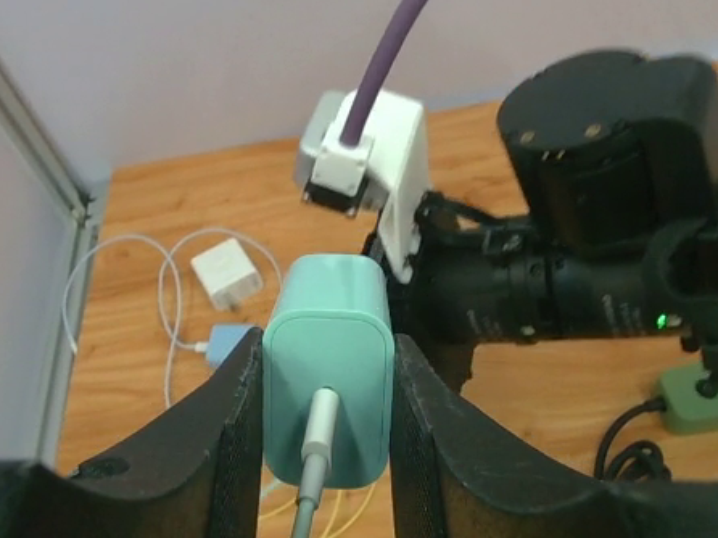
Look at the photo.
Q: distance between pixel (377,206) and pixel (123,393)? Answer in cm. A rough figure will do. My estimate is 43 cm.
Q: distance between pixel (395,292) and pixel (446,364)? Answer in cm. A rough figure will do. My estimate is 5 cm.
Q: distance between pixel (136,401) and pixel (536,232)? Answer in cm. A rough figure will do. My estimate is 45 cm.
i need the depth for pixel (136,401)
Answer in cm. A rough figure will do. Pixel (136,401) sits about 58 cm away.
How far is pixel (667,435) from where the picture was taken? Answer in cm. A rough figure will do. 51 cm or so.
What's the depth of pixel (377,206) in this frame? Answer in cm. A rough figure will do. Maybe 26 cm.
